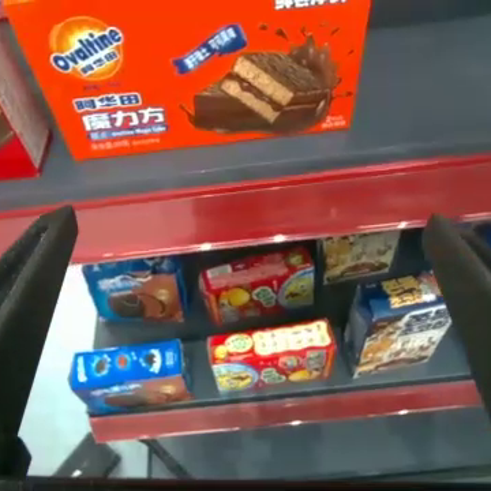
- How long does the red box near (276,355) measure from end to end?
- around 6.0 in
- Between the blue box near (127,377) and the red box near (276,355), how far is it?
- around 7.2 in
